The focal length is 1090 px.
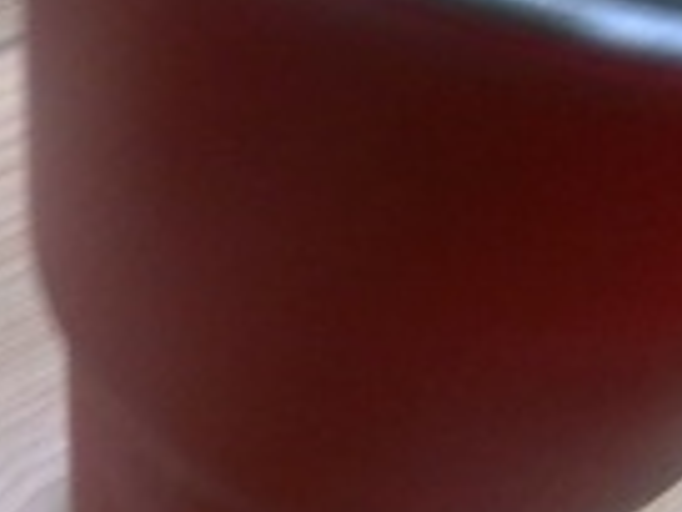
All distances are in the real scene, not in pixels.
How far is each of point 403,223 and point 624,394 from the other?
26 millimetres

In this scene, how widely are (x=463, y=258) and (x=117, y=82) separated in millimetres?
29

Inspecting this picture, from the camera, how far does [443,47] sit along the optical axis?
65 mm

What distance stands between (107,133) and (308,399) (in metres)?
0.028

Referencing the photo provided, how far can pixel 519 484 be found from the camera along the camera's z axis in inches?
3.93

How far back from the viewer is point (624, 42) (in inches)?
2.50

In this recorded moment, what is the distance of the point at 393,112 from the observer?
0.069 metres

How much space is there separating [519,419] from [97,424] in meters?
0.059

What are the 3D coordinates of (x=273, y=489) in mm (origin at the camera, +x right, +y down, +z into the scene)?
(-7, 23, 105)

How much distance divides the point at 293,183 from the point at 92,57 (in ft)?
0.064

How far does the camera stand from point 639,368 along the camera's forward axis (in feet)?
0.286

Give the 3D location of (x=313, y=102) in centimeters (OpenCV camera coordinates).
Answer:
(-0.2, -1.0, 7.1)

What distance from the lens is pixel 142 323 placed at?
9.8cm

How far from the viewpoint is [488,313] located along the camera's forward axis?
0.081 meters

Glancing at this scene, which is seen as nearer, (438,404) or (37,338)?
(438,404)

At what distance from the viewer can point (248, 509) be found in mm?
111

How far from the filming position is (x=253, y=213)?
0.081 metres

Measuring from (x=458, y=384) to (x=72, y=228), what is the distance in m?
0.038

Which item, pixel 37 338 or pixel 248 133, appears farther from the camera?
pixel 37 338

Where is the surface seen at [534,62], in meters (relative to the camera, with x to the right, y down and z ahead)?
(0.011, -0.011, 0.064)
